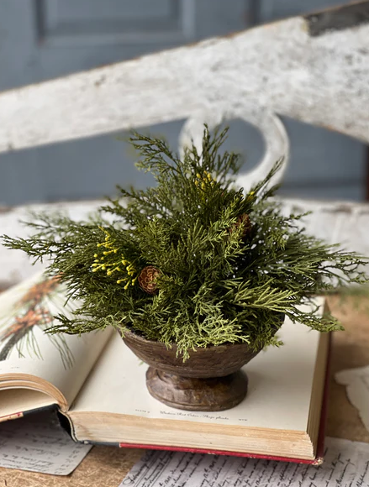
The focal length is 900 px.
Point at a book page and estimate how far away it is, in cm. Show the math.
Location: (255, 408)
Edge pixels: (78, 395), (312, 381)
Apparent span = sqrt((312 - 78)**2 + (395 - 381)**2) = 234 px
True span ~ 18.4 cm
Distance = focal length * true span / apparent span = 900 * 18.4 / 234 = 70.8 cm
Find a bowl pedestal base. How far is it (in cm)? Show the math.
Location: (197, 390)
Edge pixels: (147, 387), (245, 393)
Apparent span = sqrt((245 - 147)**2 + (393 - 387)**2) = 98 px
True span ~ 7.4 cm
Distance = focal length * true span / apparent span = 900 * 7.4 / 98 = 68.0 cm
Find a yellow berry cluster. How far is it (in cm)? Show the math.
Location: (114, 262)
Edge pixels: (100, 227), (133, 285)
Apparent span = sqrt((133 - 100)**2 + (285 - 227)**2) = 67 px
True span ~ 4.6 cm
Distance = focal length * true span / apparent span = 900 * 4.6 / 67 = 61.8 cm
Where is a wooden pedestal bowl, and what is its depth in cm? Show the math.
Location: (195, 374)
Edge pixels: (124, 342), (247, 382)
Apparent span = sqrt((247 - 124)**2 + (382 - 342)**2) = 129 px
True span ~ 9.7 cm
Distance = focal length * true span / apparent span = 900 * 9.7 / 129 = 67.7 cm
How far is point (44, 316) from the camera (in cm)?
77.7
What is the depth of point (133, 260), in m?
0.632
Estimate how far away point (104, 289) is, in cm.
63.1
